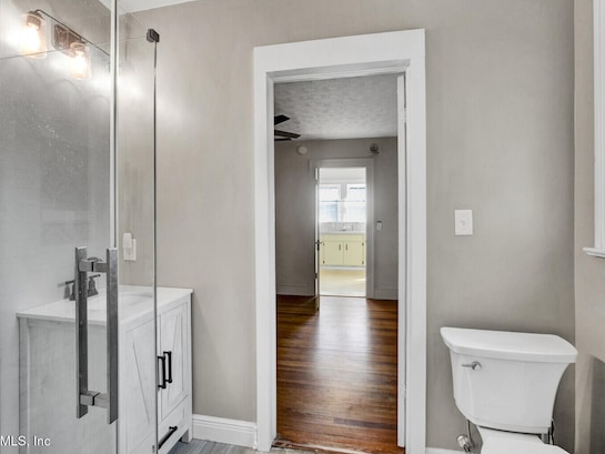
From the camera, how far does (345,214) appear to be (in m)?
8.55

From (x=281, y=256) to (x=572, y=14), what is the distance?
468 cm

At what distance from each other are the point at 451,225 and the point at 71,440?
1.75 meters

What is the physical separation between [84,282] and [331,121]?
400 centimetres

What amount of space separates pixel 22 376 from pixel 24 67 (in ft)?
3.08

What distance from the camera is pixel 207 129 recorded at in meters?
2.01

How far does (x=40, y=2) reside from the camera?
3.61 feet

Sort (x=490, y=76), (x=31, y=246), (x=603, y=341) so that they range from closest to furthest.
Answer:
(x=31, y=246)
(x=603, y=341)
(x=490, y=76)

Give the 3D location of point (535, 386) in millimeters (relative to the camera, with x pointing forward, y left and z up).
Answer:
(1495, -947, -652)

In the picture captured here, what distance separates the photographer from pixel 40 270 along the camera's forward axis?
1.03 metres

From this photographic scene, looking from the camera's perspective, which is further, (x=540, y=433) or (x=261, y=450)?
(x=261, y=450)

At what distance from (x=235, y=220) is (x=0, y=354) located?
1177 millimetres

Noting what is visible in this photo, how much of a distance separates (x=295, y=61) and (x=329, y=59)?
0.18 m

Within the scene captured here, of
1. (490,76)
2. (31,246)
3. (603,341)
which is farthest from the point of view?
(490,76)

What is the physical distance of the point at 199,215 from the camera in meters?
2.04

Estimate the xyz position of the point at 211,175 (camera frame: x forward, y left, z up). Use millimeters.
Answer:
(2018, 529, 295)

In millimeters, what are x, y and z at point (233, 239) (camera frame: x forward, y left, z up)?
(2002, 396, -70)

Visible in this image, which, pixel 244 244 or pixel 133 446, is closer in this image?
pixel 133 446

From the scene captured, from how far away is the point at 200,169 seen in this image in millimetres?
2031

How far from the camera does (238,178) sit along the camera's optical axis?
199 centimetres

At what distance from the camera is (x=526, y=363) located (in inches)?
58.6

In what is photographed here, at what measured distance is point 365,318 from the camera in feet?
14.9

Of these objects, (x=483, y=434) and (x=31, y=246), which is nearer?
(x=31, y=246)
